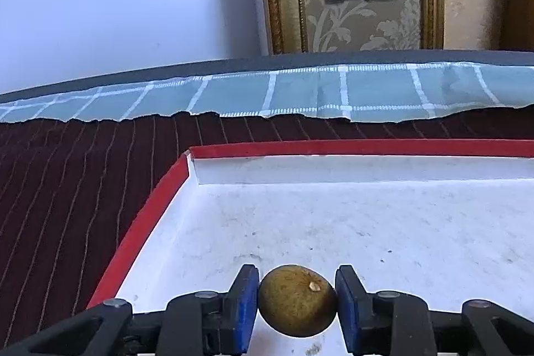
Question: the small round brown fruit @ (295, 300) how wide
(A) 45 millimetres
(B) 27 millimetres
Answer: B

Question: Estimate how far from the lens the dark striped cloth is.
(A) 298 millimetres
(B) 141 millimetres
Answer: A

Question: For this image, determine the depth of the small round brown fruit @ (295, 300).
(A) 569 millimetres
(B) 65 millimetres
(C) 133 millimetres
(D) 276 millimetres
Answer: C

